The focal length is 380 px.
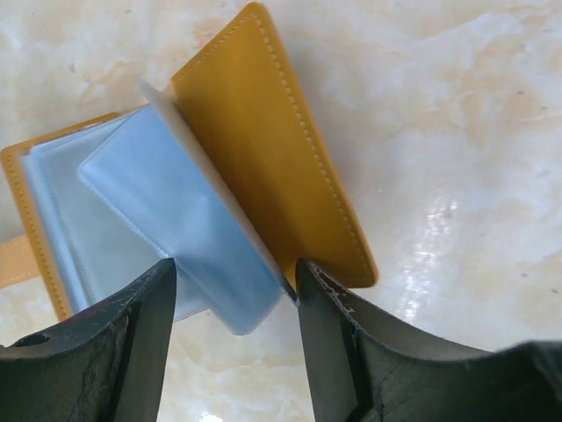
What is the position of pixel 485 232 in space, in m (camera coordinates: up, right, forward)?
(-0.009, 0.085, 0.167)

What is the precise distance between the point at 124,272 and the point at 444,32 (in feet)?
0.554

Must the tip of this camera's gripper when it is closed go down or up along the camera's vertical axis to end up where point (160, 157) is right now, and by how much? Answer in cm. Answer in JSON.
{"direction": "up", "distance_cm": 4.1}

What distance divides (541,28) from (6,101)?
25.2 centimetres

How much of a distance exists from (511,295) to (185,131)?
15.1cm

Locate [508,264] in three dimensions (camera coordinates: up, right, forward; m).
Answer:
(-0.022, 0.095, 0.167)

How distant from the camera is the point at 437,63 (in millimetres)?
164

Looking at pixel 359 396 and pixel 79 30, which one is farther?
pixel 79 30

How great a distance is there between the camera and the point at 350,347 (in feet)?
0.256

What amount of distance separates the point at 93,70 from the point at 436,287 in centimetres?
19.3

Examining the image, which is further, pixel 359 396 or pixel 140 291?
pixel 140 291

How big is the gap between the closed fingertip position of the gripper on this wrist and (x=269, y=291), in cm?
1.6

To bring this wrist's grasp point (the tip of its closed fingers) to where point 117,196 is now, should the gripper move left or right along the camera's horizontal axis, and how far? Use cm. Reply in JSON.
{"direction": "left", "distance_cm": 4.5}

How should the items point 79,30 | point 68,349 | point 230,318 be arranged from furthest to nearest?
1. point 79,30
2. point 230,318
3. point 68,349

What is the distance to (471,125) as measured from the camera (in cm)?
16.4

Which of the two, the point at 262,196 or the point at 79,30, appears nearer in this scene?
the point at 262,196

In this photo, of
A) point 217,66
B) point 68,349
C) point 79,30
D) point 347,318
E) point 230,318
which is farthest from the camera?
point 79,30

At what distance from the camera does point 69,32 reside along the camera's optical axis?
18.3 cm

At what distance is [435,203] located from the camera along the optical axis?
0.554ft

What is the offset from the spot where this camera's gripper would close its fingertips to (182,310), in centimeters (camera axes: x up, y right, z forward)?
(-2.0, -2.3, 0.7)

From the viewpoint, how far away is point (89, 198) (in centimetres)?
15.9

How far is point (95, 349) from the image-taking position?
64 mm

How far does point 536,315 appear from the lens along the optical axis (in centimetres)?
16.8

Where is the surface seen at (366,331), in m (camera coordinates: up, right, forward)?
(-0.025, 0.017, 0.080)

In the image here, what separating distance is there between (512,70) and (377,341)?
0.461ft

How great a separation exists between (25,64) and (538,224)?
25.5cm

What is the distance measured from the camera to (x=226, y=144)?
0.140m
